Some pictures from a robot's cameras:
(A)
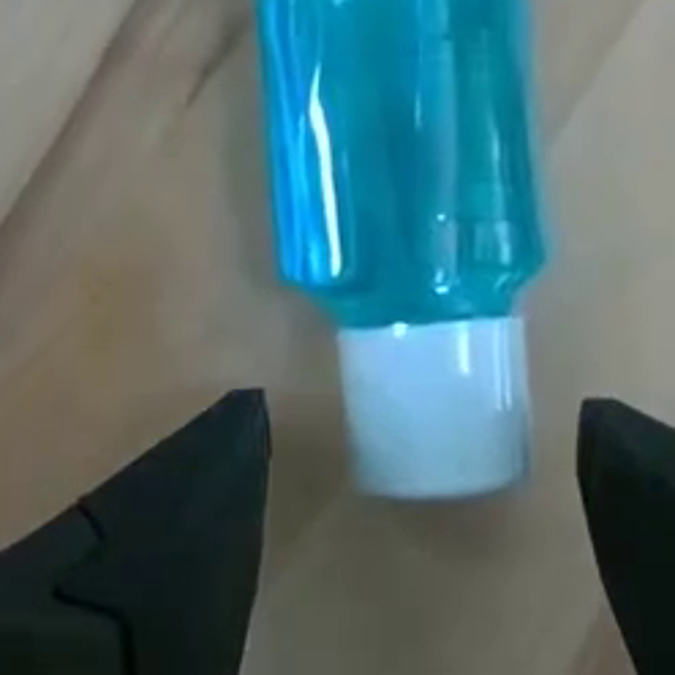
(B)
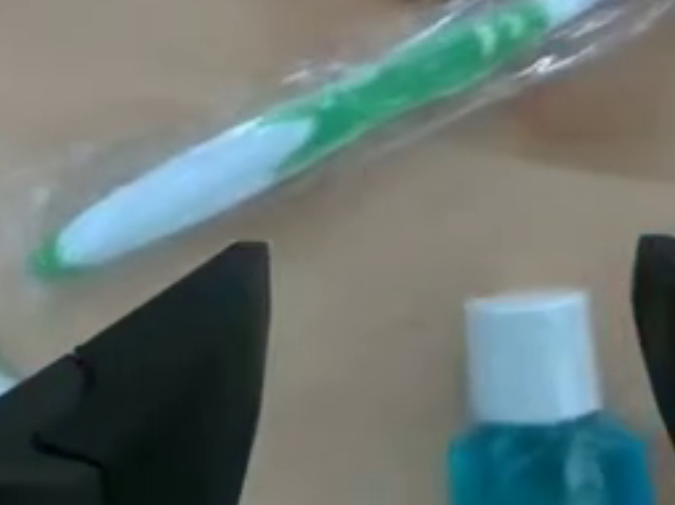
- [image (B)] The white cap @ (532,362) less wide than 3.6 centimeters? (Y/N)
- Y
